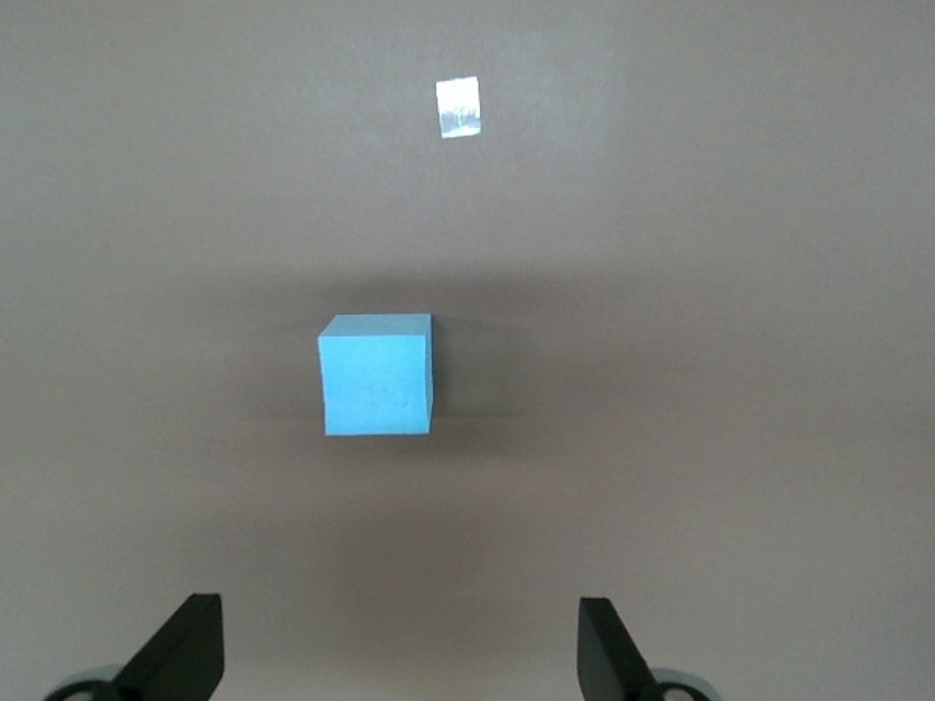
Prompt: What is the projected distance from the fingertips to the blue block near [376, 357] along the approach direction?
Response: about 17.9 cm

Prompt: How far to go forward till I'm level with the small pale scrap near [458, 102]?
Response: about 20.5 cm

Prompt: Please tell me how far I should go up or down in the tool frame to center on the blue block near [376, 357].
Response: up by 6.0 cm

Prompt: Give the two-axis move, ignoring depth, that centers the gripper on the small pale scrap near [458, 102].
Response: right by 2.0 cm, then up by 20.7 cm

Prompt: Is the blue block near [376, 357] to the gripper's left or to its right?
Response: left

